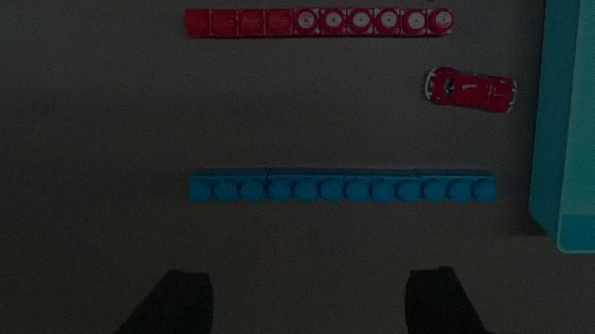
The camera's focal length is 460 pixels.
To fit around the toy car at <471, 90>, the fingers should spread 4.2 centimeters.
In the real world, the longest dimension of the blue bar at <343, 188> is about 37.6 centimeters.
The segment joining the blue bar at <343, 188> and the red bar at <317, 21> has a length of 20.4 centimeters.
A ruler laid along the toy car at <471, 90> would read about 11.1 centimeters.
